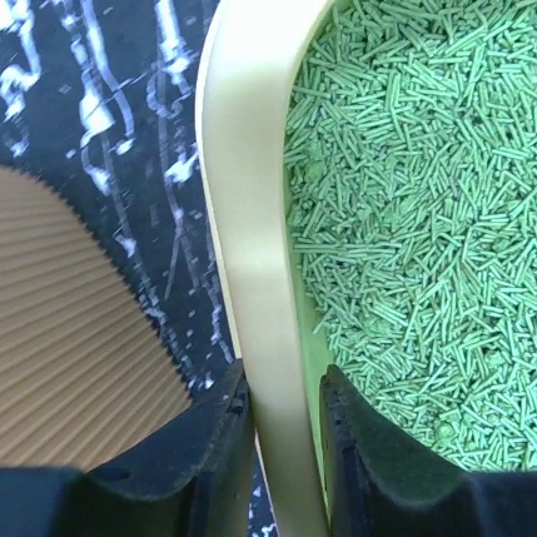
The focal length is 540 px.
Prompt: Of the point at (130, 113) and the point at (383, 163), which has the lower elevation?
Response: The point at (130, 113)

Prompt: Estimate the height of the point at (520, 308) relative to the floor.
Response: 2.1 centimeters

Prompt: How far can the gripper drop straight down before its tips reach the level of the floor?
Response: 10.9 centimeters

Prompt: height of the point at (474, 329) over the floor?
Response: 2.1 centimeters

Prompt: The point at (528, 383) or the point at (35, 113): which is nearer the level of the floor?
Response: The point at (35, 113)

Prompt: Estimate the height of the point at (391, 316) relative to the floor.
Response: 2.3 centimeters

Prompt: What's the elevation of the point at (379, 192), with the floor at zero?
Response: 2.6 centimeters

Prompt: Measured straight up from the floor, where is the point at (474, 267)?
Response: 2.2 centimeters

